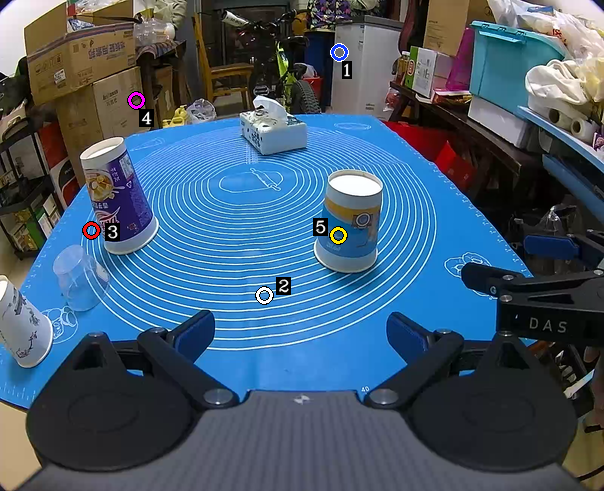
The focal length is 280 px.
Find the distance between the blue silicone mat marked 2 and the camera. 25.6 centimetres
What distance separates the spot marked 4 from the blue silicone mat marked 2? 126.1 centimetres
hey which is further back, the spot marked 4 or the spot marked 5 the spot marked 4
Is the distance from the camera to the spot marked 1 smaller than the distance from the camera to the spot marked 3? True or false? false
